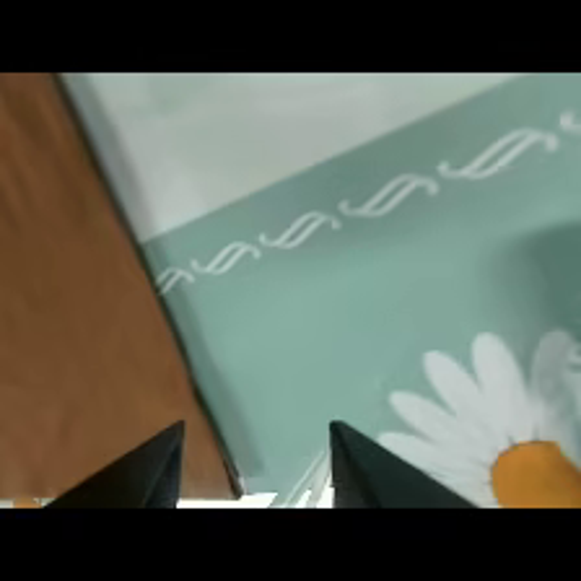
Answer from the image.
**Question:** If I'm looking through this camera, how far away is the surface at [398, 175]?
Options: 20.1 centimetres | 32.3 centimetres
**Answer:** 20.1 centimetres

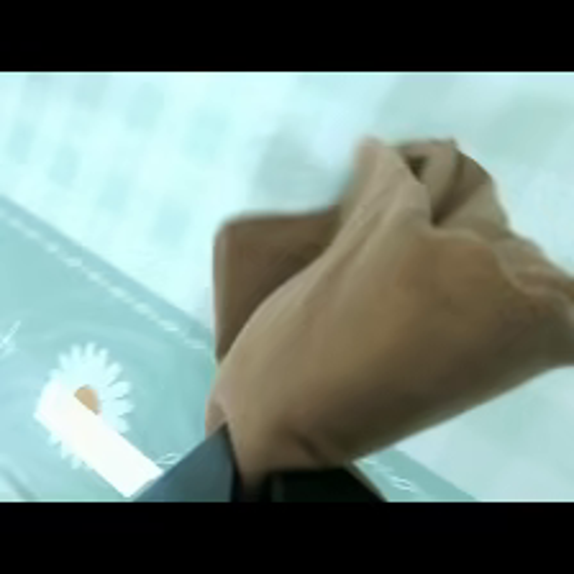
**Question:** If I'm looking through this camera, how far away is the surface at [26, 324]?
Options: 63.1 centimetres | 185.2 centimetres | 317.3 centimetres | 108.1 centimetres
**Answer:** 63.1 centimetres

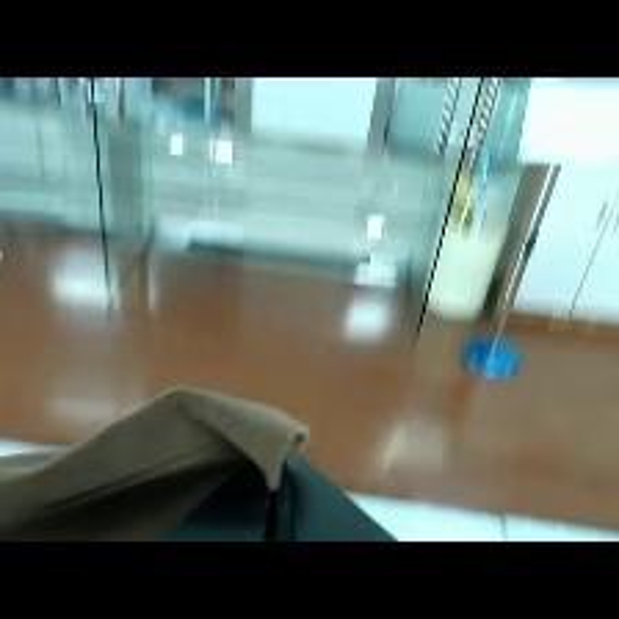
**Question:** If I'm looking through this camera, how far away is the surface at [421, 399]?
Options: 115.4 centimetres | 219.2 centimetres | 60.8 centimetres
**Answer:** 115.4 centimetres

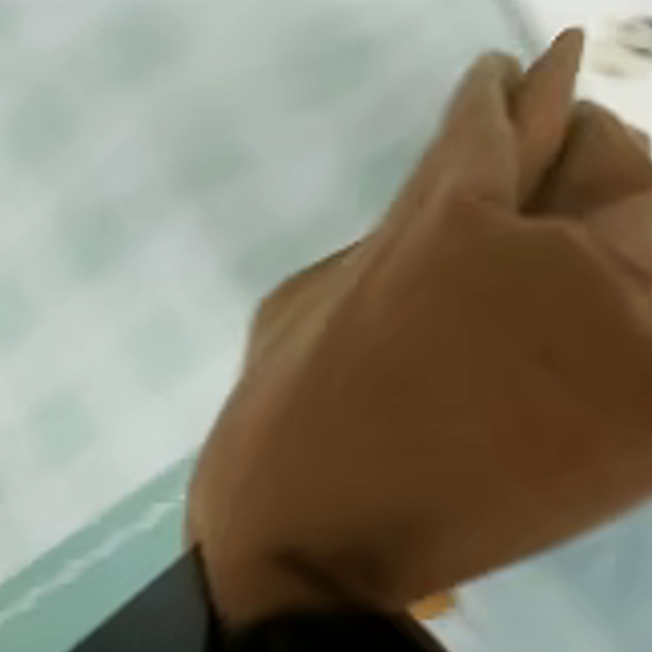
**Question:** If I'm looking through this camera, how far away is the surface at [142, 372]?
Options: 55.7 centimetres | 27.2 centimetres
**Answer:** 55.7 centimetres

